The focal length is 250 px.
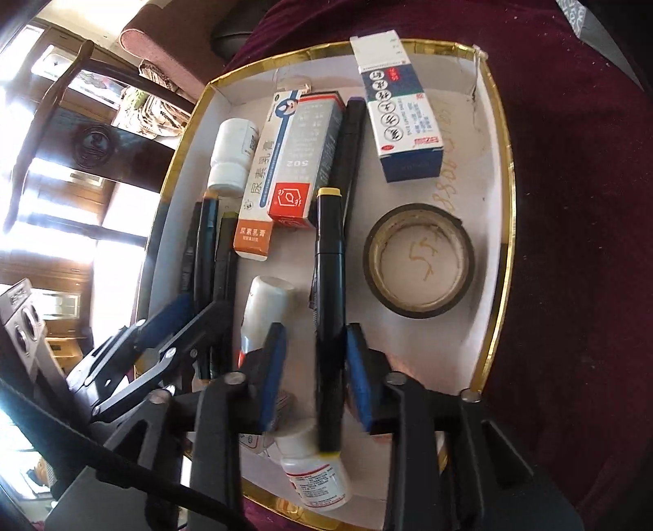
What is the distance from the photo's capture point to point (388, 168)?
119 millimetres

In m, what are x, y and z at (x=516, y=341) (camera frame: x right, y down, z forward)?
(0.109, 0.037, 0.102)

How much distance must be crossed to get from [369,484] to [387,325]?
0.371ft

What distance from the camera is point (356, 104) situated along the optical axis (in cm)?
13.5

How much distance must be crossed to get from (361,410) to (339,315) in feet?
0.156

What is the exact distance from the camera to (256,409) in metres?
0.071

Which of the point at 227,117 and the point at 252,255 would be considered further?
the point at 227,117

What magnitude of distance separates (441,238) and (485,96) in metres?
0.095

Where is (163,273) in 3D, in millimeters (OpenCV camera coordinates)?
(-123, 0, 177)

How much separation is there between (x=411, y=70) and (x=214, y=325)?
197 millimetres

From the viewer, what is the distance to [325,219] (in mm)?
120

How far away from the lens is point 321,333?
0.113 m

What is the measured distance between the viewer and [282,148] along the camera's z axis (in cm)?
14.3

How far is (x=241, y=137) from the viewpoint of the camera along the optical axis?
6.13 inches

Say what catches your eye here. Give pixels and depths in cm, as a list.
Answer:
- blue-and-white box (398, 110): 10.5 cm
- yellow-capped black marker (329, 286): 11.5 cm
- tape roll (420, 262): 12.5 cm
- tray (496, 163): 9.7 cm

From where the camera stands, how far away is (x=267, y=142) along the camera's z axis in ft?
0.497

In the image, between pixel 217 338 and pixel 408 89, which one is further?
pixel 217 338

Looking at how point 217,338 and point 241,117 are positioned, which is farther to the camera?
point 241,117
